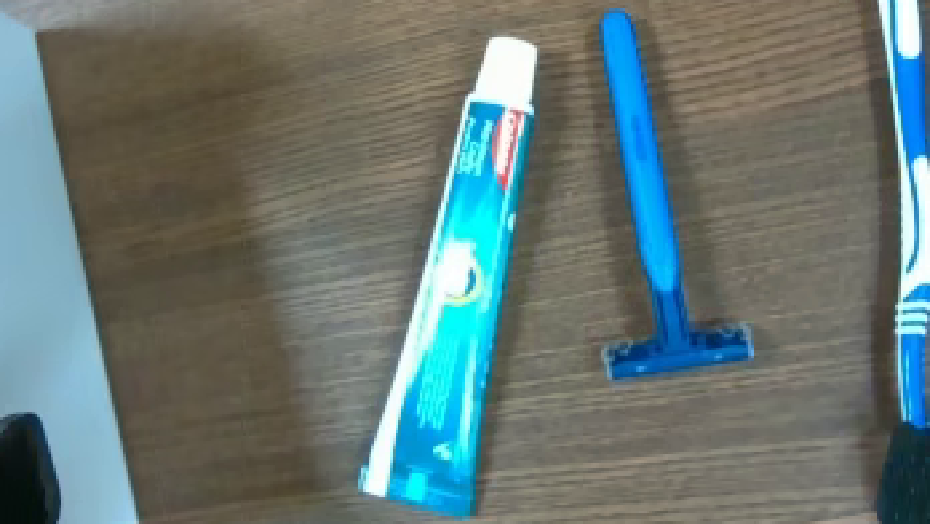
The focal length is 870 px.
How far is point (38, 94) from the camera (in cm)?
31.3
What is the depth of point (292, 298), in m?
0.285
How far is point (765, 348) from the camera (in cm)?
25.6
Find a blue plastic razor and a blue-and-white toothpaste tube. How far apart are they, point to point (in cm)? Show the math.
Blue plastic razor: at (685, 348), depth: about 24.7 cm
Blue-and-white toothpaste tube: at (418, 471), depth: about 25.6 cm
Offset in the image plane: about 8.6 cm
Depth offset = 25.6 - 24.7 = 0.9 cm
Total distance = sqrt(offset in the image plane^2 + depth offset^2) = sqrt(8.6^2 + 0.9^2) = 8.6 cm
